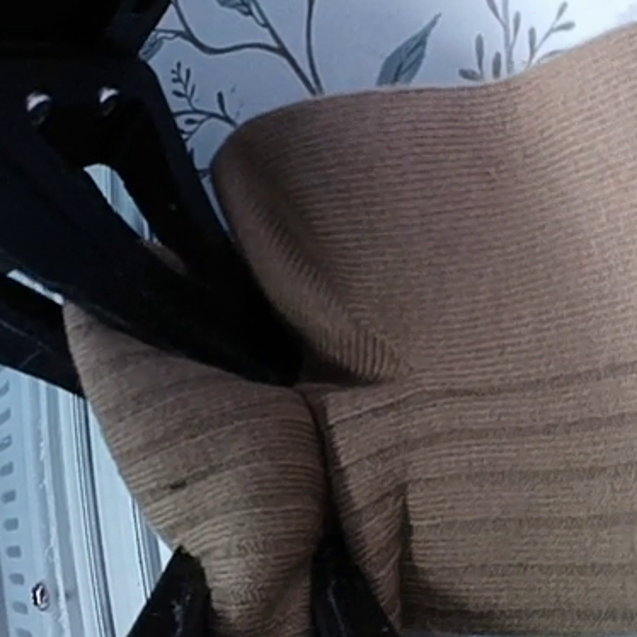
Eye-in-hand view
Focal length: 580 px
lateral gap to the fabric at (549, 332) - Right: 3.9 centimeters.
